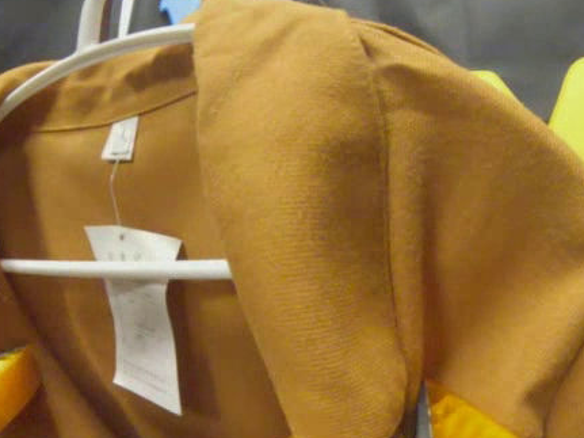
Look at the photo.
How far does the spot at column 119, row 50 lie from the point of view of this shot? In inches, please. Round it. 6 inches
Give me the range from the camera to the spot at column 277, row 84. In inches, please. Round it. 4 inches
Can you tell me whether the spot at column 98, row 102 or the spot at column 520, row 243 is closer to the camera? the spot at column 520, row 243
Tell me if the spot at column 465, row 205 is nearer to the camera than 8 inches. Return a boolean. true
